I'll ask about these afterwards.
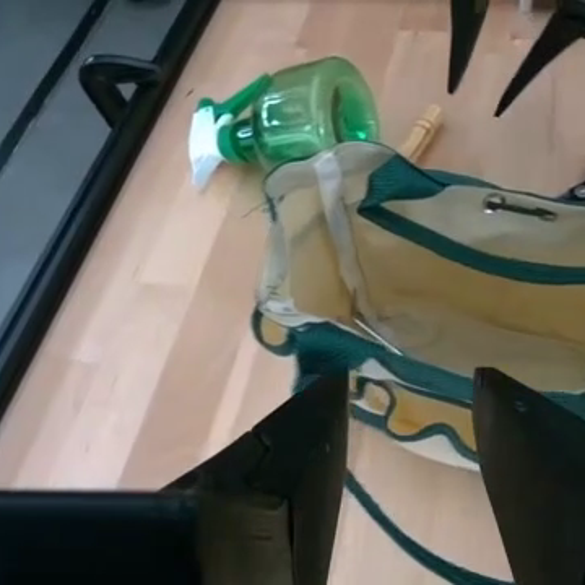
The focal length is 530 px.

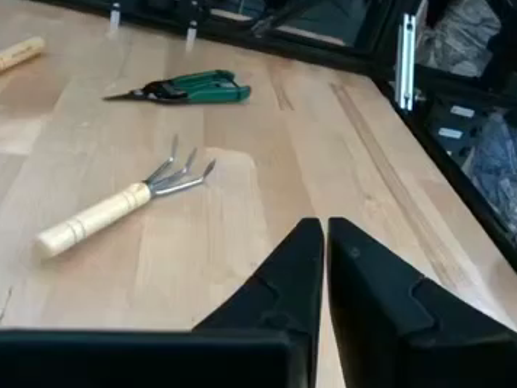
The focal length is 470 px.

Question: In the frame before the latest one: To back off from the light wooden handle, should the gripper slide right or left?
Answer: left

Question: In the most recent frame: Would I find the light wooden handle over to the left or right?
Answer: left

